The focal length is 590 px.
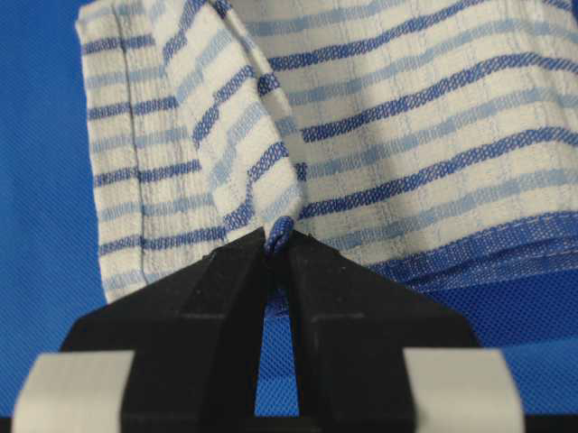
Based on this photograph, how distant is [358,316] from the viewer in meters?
0.089

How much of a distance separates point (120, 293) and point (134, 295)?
102mm

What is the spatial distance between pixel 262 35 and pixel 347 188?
0.064m

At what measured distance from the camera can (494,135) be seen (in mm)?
180

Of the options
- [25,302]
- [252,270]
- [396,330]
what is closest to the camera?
[396,330]

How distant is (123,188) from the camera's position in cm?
20.8

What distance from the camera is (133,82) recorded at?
218 mm

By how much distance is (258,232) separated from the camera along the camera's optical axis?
0.145 metres

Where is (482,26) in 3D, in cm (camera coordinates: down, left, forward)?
(-6.4, -6.3, 18.8)

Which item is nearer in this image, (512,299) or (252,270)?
(252,270)

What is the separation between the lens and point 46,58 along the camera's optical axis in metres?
0.241

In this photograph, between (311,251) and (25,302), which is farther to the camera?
(25,302)

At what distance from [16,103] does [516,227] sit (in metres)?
0.196

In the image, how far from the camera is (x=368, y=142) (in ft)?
0.663

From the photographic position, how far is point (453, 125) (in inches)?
7.38

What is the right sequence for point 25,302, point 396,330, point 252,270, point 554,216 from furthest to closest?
1. point 25,302
2. point 554,216
3. point 252,270
4. point 396,330

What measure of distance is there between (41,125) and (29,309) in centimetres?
7.3

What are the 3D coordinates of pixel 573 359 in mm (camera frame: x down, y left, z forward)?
(43, -92, 187)

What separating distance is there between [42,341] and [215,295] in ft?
0.474

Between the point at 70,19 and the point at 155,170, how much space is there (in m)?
0.086

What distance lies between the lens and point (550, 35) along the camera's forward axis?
7.32 inches

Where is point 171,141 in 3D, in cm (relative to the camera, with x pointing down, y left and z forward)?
(-3.0, 4.1, 21.2)
